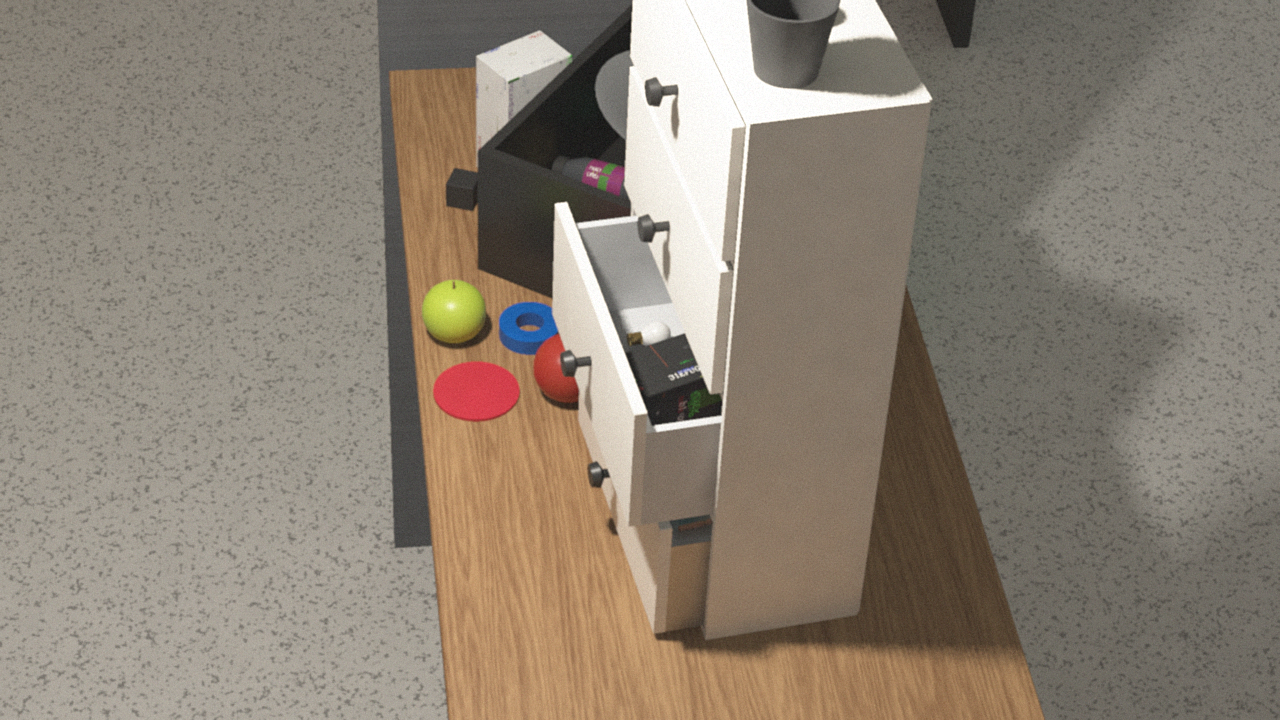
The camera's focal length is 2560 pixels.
From the camera, how far is the surface at (x=686, y=281)? Report lengths in m. Round it. Use a full sentence.

The depth of the surface at (x=686, y=281) is 2.4 metres.

What's the camera's distance to the cup at (x=789, y=39)? Report lengths in m. Round it. Use a full sentence.

The z-distance from the camera to the cup at (x=789, y=39) is 2.1 metres.

Is the surface at (x=855, y=302) further away from the camera than the surface at (x=458, y=371)? (yes/no)

No.

Need the closer of the bulb at (x=649, y=334) and the surface at (x=258, y=586) to the camera. Use a full sentence.

Between the bulb at (x=649, y=334) and the surface at (x=258, y=586), the lens is nearest to the bulb at (x=649, y=334).

What is the distance between the camera and the coaster at (x=476, y=391)? Report lengths in m. Round it. Use a full sentence.

The scene depth at the coaster at (x=476, y=391) is 2.8 metres.

